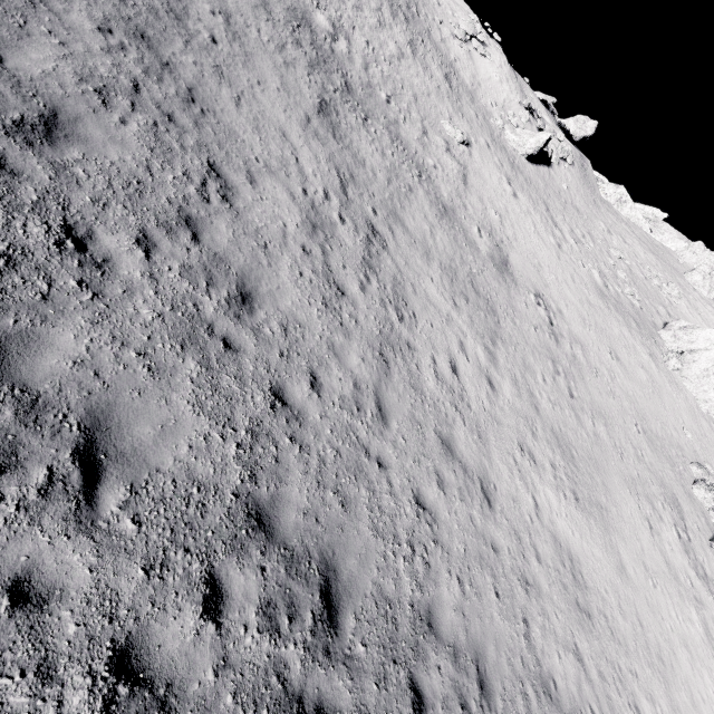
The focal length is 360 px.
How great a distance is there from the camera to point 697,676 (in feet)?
38.6

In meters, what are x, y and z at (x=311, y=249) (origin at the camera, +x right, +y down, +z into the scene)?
(-1.24, -2.97, 9.84)

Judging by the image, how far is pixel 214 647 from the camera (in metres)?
4.47

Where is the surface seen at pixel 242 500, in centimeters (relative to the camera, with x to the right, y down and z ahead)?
(-177, 222, 553)

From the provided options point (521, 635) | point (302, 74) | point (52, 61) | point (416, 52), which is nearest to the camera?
point (52, 61)

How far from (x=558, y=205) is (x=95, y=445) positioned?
34.1 meters

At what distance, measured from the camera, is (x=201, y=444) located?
547cm

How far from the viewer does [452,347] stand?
1239cm

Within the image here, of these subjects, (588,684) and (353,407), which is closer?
(353,407)

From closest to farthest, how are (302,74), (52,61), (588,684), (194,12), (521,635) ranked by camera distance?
(52,61) < (521,635) < (588,684) < (194,12) < (302,74)

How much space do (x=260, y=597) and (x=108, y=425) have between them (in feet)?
10.4

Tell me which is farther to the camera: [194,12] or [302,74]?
[302,74]

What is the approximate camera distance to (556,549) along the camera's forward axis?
10836mm

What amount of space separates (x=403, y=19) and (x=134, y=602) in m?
33.4

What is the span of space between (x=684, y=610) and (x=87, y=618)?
18550 mm

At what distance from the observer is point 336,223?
11.3m

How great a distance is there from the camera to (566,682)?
8.63 metres

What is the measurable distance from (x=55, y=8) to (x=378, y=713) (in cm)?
1433

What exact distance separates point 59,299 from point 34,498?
2.66 m

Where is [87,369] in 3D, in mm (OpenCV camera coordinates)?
(-3673, 175, 4867)

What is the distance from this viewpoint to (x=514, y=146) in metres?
29.1

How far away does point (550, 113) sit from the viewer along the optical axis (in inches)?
1807

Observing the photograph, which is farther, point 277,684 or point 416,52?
point 416,52
